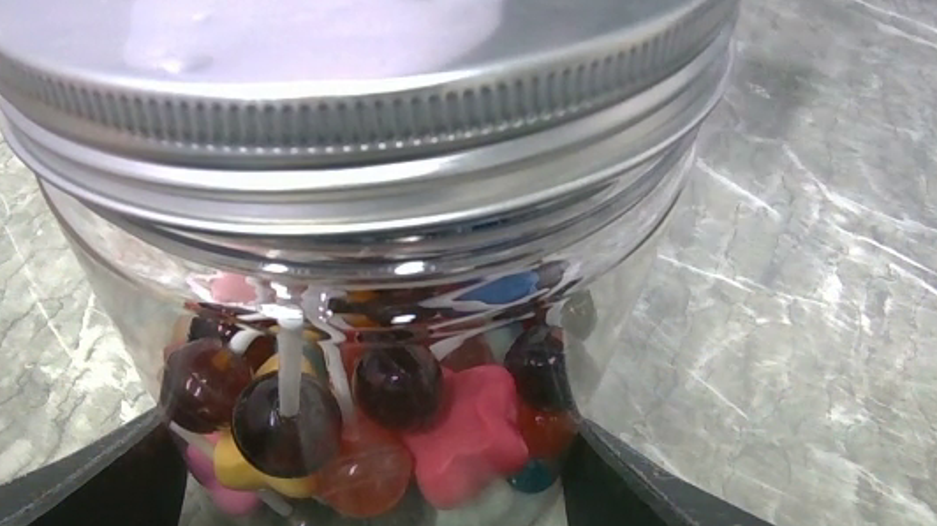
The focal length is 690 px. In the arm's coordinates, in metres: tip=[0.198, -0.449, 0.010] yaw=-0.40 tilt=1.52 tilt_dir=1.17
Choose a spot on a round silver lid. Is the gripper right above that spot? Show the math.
Round silver lid: at (189, 44)
Spot straight below the gripper: (380, 430)
Error right in the image ≈ -0.014 m
Error up in the image ≈ -0.023 m, after correcting for the viewing angle (in raw pixels, the point is above the landing spot)
Image right, in the arm's axes = (cos(yaw), sin(yaw)) = (cos(-0.40), sin(-0.40)) = (0.921, -0.389)
Image up, in the arm's axes = (-sin(yaw), cos(yaw)) = (0.389, 0.921)
Move = error right × image right + error up × image up = -0.014 × (0.921, -0.389) + (-0.023) × (0.389, 0.921) = (-0.022, -0.016) m
Goal = tip + move = (0.198, -0.449) + (-0.022, -0.016) = (0.176, -0.465) m
Length of the move = √((-0.022)² + (-0.016)²) = 0.027 m
Lined up (within 0.02 m)? 0.027 ≥ 0.02, so no
